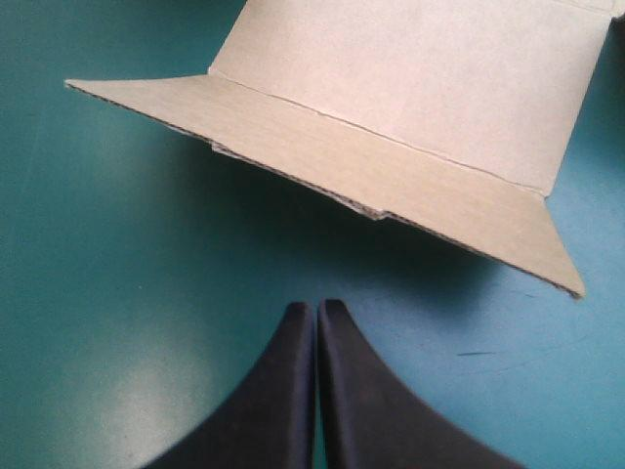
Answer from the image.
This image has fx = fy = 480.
lateral delta fingertips to the box near (410, 88)
Tell me briefly.

Probably 0.050 m to the right.

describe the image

A wrist camera view of an unfolded piece of brown cardboard with a raised flap on a dark teal surface, with dark gripper fingers at the bottom edge.

in my own camera frame should I move up or down so I'm pointing straight at the box near (410, 88)
Answer in a sentence.

The gripper should go up.

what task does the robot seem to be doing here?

It looks like the gripper is approaching a piece of folded cardboard, maybe to fold or handle it.

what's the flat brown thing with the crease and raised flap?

an open cardboard box

